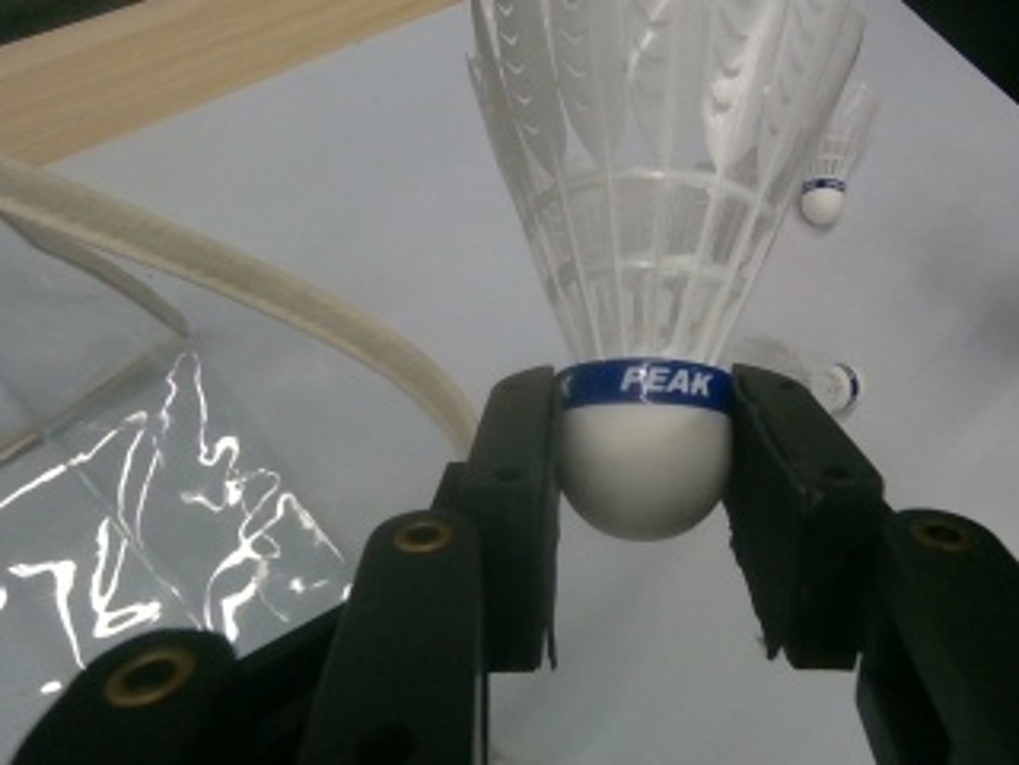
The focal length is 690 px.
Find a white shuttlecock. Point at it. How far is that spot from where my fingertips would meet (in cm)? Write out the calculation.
Where the fingertips would meet: at (636, 428), depth ≈ 11.4 cm
White shuttlecock: at (842, 145), depth ≈ 42.1 cm
Forward = object depth − fingertip depth = 42.1 − 11.4 = 30.7 cm
Right of the fingertips ≈ 15.2 cm
Down from the fingertips ≈ -15.3 cm
Straight-line distance = √(forward² + right² + down²) = √(30.7² + 15.2² + (-15.3)²) = 37.5 cm
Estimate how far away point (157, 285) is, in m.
0.33
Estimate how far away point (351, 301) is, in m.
0.35
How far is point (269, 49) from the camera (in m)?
0.42
